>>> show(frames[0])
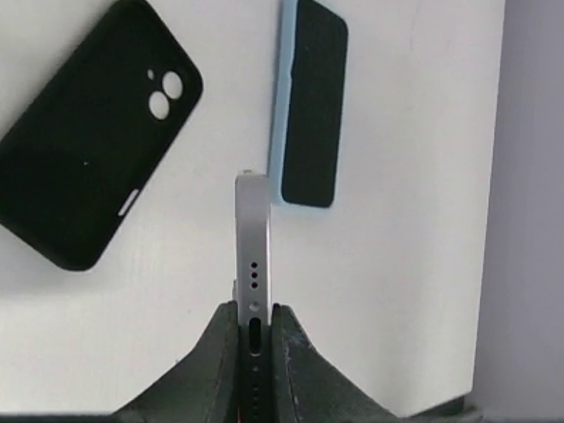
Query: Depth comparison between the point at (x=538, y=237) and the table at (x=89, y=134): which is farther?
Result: point at (x=538, y=237)
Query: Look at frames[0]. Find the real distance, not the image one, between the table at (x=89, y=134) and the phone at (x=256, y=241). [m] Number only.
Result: 0.207
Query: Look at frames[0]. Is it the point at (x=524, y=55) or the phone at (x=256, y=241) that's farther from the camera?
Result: point at (x=524, y=55)
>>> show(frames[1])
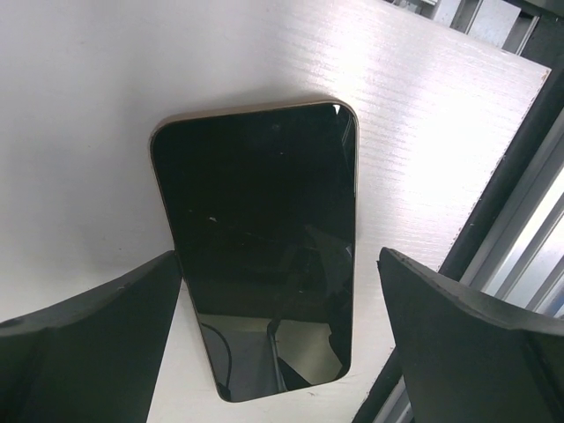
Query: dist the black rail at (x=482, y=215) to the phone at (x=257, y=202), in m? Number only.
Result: 0.132
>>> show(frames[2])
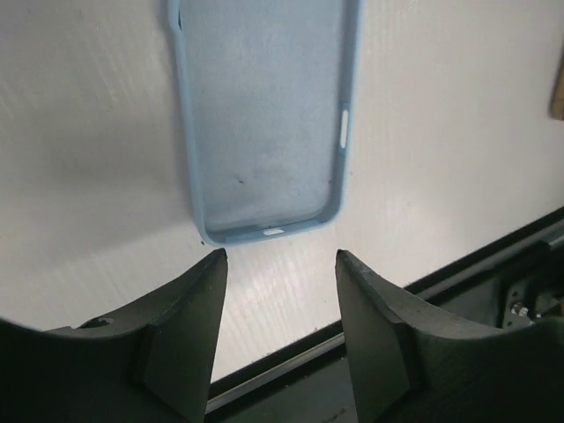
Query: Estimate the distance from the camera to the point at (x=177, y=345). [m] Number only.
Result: 0.084
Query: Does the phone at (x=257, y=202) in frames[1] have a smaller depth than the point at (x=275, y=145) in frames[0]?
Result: yes
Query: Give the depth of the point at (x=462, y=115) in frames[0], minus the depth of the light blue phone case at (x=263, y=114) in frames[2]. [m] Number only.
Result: 0.584
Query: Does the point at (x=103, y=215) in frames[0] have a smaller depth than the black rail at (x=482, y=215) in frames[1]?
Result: no
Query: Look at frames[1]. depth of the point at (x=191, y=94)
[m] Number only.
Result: 0.121
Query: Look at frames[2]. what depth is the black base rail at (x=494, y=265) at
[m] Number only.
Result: 0.303
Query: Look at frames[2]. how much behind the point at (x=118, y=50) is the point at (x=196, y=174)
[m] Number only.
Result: 0.031
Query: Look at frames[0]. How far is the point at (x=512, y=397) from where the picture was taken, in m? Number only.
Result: 0.833
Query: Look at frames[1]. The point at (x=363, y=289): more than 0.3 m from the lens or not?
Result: no
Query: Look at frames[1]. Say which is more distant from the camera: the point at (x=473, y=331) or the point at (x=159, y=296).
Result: point at (x=159, y=296)
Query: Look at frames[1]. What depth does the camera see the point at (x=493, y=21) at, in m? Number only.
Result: 0.143
